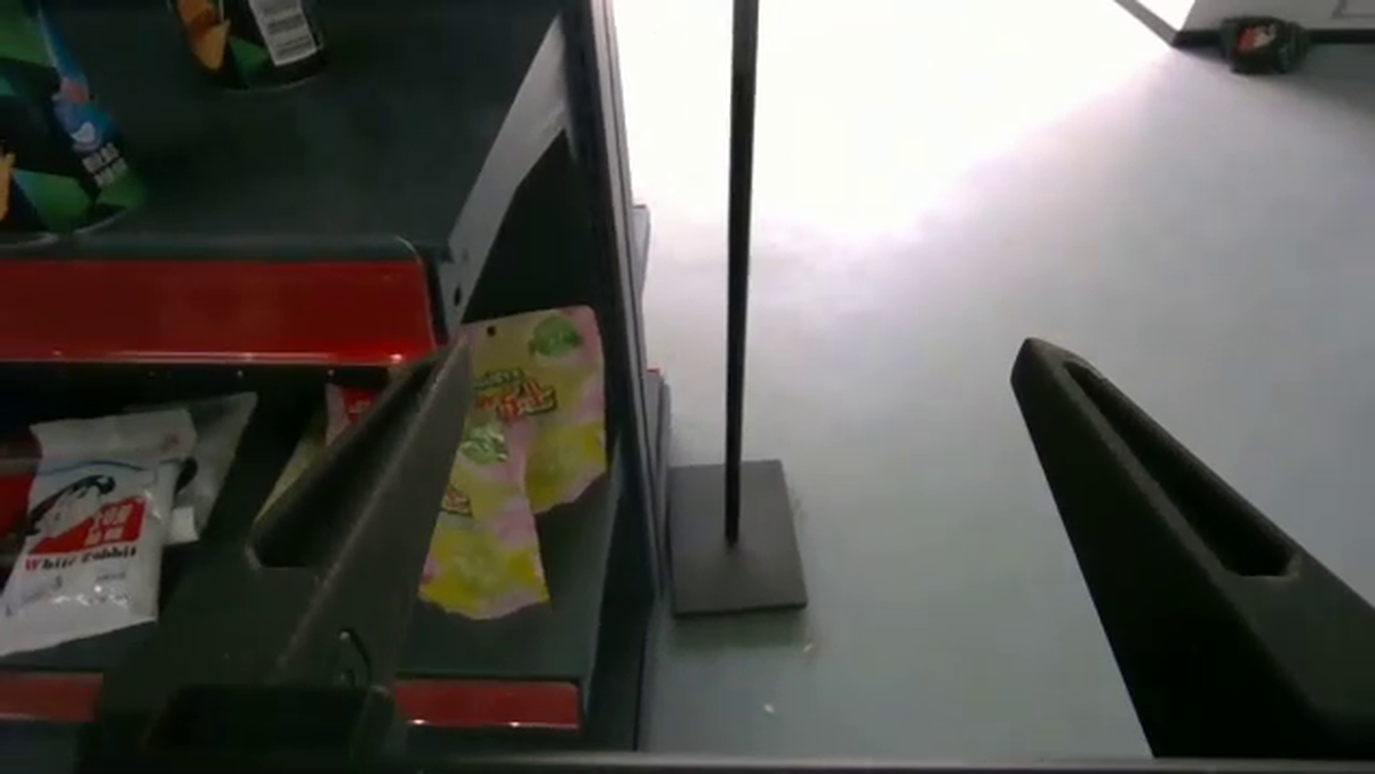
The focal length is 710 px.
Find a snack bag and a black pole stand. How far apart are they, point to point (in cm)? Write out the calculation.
Snack bag: pixel (78, 594), depth ≈ 60.7 cm
Black pole stand: pixel (737, 568), depth ≈ 117.1 cm
Gap in the image plane ≈ 62.2 cm
Depth gap = 117.1 − 60.7 = 56.4 cm
Straight-line distance = √(gap in the image plane² + depth gap²) = √(62.2² + 56.4²) = 84.0 cm
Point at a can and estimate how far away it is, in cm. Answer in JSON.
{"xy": [254, 39], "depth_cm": 36.0}
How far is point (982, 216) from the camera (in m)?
1.870
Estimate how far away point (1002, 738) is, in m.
1.033
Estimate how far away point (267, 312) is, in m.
0.270
